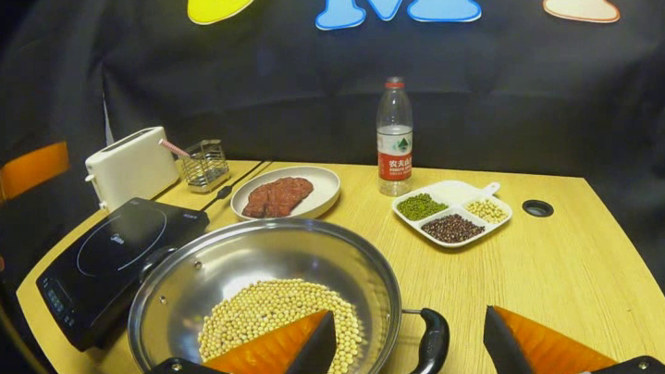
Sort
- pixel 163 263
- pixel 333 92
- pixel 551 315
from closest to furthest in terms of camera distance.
pixel 551 315 → pixel 163 263 → pixel 333 92

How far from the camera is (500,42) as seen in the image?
1.405 ft

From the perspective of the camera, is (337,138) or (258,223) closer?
(258,223)

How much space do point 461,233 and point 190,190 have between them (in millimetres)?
582

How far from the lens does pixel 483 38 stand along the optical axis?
0.441 metres

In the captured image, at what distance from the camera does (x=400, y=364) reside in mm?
221

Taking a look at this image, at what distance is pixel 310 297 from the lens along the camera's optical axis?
298mm

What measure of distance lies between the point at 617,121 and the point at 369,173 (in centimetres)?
54.9

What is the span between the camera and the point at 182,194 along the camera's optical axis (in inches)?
25.22

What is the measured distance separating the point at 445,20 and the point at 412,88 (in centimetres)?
17.4

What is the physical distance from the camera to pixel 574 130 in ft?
1.407

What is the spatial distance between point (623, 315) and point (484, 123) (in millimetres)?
464

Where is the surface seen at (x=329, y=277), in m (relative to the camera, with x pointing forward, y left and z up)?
(0.310, 0.006, -0.110)

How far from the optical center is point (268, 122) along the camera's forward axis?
72.1 cm

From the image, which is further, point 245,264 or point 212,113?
point 212,113

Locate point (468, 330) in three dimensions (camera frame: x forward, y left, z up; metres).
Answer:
(0.237, -0.125, -0.163)

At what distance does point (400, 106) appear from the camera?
45.5cm

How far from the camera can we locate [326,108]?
0.647 meters

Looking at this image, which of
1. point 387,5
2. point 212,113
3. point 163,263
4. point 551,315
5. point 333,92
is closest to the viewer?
point 551,315

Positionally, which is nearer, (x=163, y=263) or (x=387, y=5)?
(x=163, y=263)

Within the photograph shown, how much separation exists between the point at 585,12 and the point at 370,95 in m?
0.499

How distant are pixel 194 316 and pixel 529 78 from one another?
67.3cm

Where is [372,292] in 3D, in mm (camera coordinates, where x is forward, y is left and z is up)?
(261, -34, -112)
